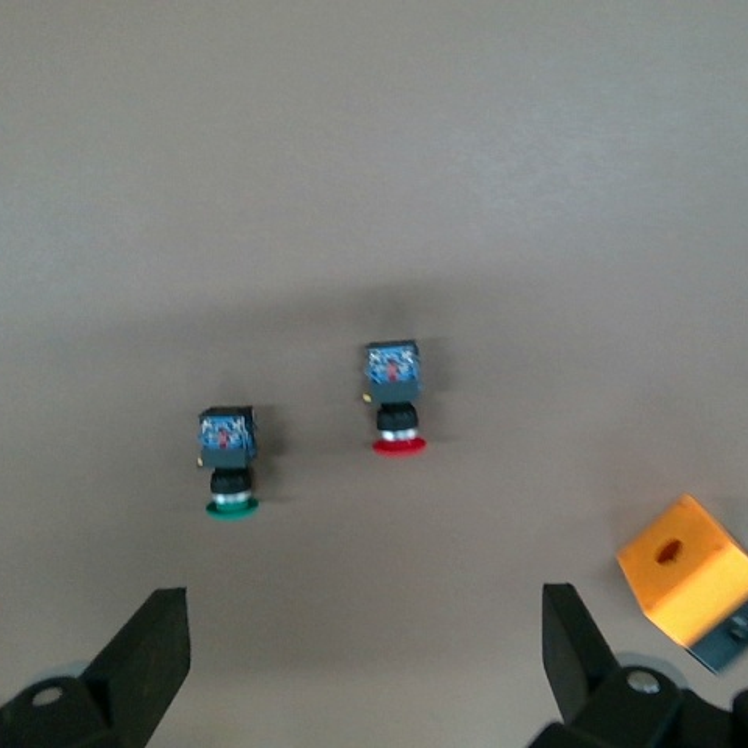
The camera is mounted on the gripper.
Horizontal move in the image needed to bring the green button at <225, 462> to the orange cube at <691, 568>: right.
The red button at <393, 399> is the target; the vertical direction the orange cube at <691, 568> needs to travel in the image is up.
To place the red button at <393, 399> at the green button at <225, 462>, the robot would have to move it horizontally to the left in the image.
